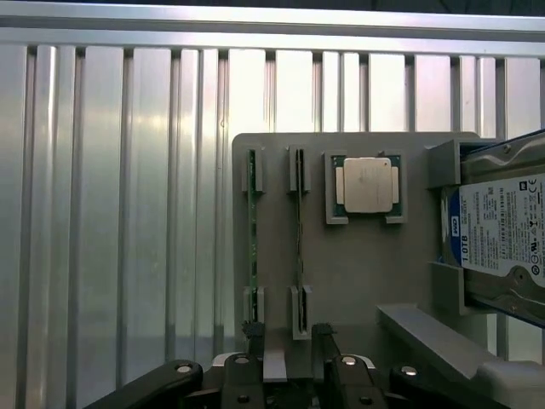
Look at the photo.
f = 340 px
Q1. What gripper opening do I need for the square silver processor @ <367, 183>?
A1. 3.7 centimetres or so.

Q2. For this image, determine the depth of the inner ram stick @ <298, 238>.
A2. 26.7 centimetres, roughly.

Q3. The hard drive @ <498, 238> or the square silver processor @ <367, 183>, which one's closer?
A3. Should be the hard drive.

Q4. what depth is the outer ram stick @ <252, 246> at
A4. About 25.1 centimetres from the camera.

